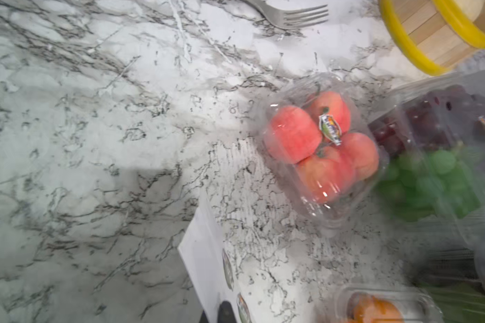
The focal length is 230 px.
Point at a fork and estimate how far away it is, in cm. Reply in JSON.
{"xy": [287, 19], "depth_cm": 25.3}
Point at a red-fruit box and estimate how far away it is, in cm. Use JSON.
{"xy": [325, 157], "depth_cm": 16.5}
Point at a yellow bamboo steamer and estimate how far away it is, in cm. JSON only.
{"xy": [434, 34], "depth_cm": 30.5}
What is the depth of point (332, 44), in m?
0.27
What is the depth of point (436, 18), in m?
0.29
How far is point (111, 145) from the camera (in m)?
0.15
